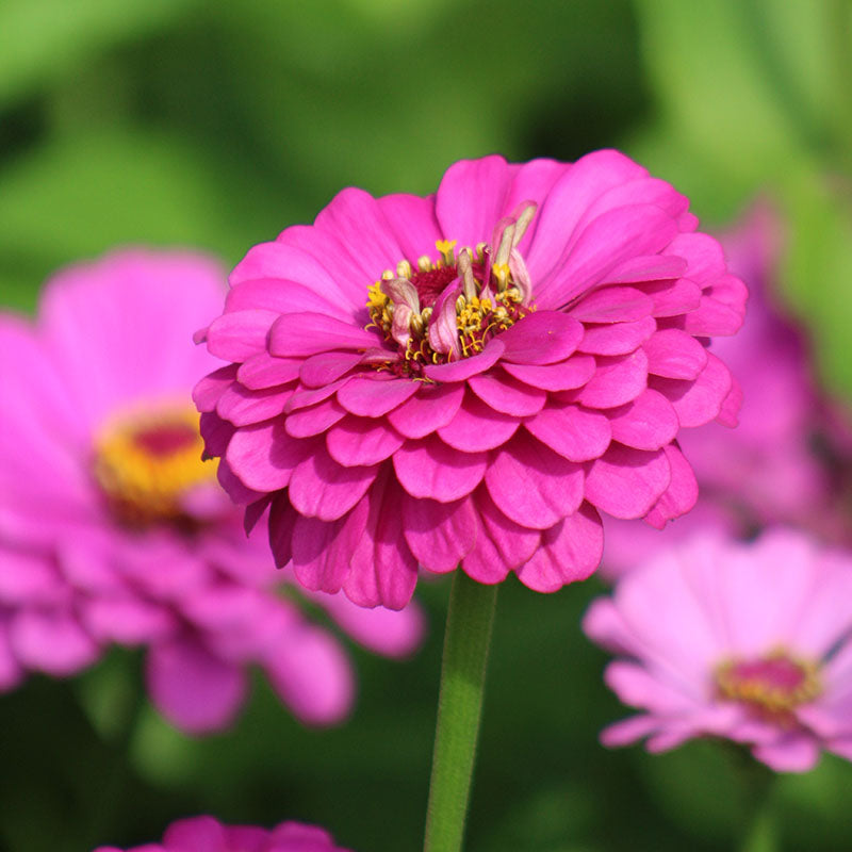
What's the distance to pixel column 390, row 585 from the camera position? Roughly is fine. -> 25 cm
How far is it from the flower center disc at column 447, row 306 over to pixel column 425, row 291? Roughly is fine. -> 1 cm
Please report the distance between the lens and the flower center disc at column 447, row 306. Roughly is fine. -> 27 cm
depth of pixel column 425, row 291
Roughly is fine. -> 28 cm
